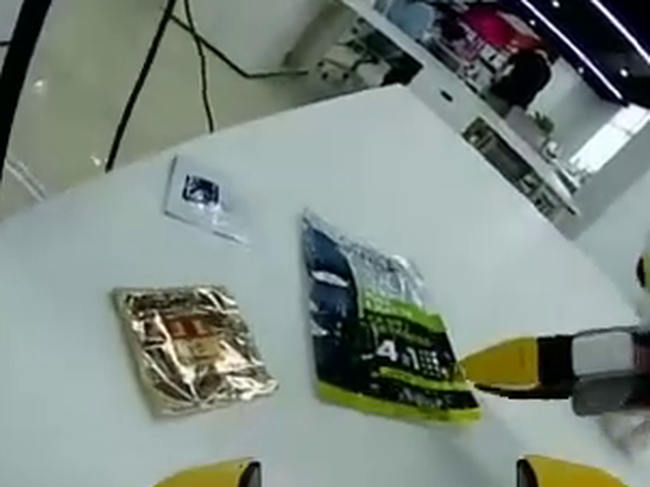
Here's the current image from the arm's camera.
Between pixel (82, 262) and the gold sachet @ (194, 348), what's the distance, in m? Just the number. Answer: 0.06
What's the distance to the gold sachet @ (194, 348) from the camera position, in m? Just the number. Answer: 0.19
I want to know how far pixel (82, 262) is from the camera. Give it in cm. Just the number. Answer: 18
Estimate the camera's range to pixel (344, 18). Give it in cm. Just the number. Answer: 297
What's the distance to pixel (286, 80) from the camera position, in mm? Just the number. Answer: 3023
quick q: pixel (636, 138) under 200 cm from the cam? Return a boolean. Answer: False
